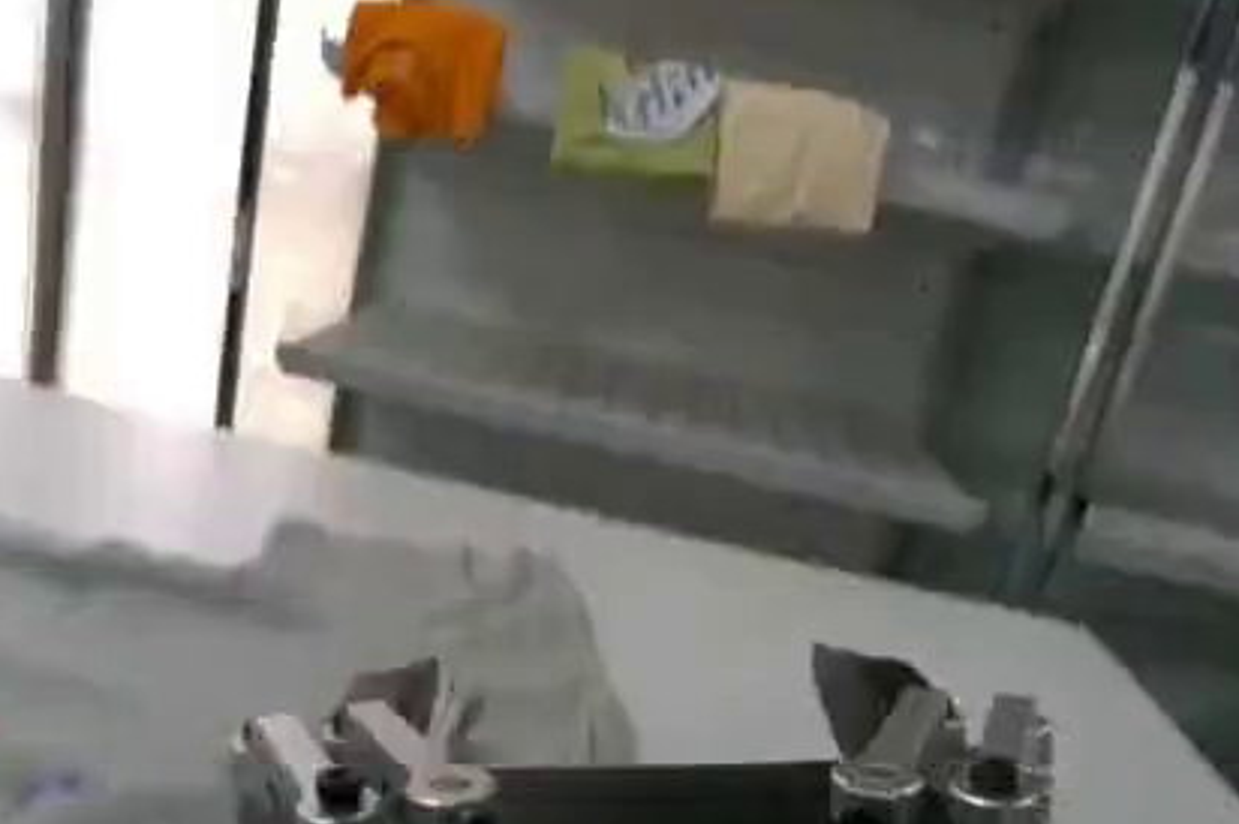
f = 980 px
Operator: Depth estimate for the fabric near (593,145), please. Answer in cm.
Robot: 111.3
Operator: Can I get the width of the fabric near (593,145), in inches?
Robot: 4.8
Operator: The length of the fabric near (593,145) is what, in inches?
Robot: 7.0
